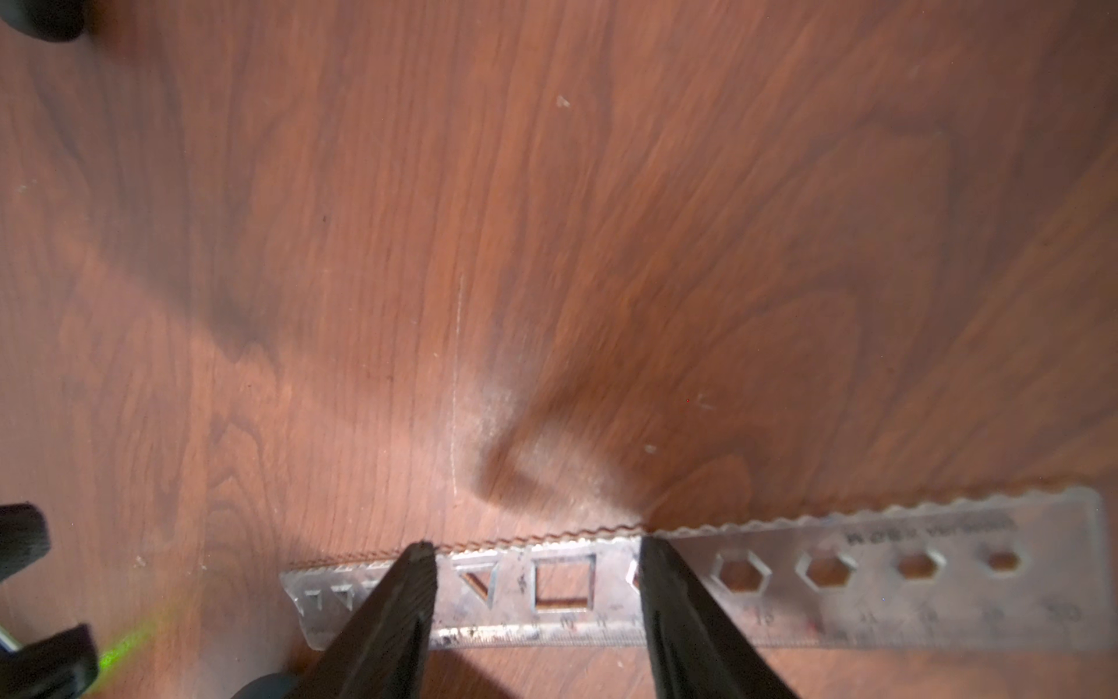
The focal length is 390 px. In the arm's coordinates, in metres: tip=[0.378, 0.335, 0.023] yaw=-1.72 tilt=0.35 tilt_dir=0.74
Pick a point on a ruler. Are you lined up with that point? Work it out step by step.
Ruler: at (987, 574)
Where the gripper would land: (557, 537)
Gap right in the picture: about 0.088 m
Gap up in the picture: about 0.013 m (measured parallel to the ground, though from here the point appears below the landing spot)
Picture right, in the arm's axes = (cos(yaw), sin(yaw)) = (cos(-1.72), sin(-1.72)) = (-0.149, -0.989)
Picture up, in the arm's axes = (-sin(yaw), cos(yaw)) = (0.989, -0.149)
Move = gap right * picture right + gap up * picture up = 0.088 * (-0.149, -0.989) + 0.013 * (0.989, -0.149) = (0.000, -0.089) m
Target = tip + move = (0.378, 0.335) + (0.000, -0.089) = (0.378, 0.246) m
Length of the move = sqrt(0.000^2 + (-0.089)^2) = 0.089 m
Lined up (within 0.02 m)? 0.089 >= 0.02, so no
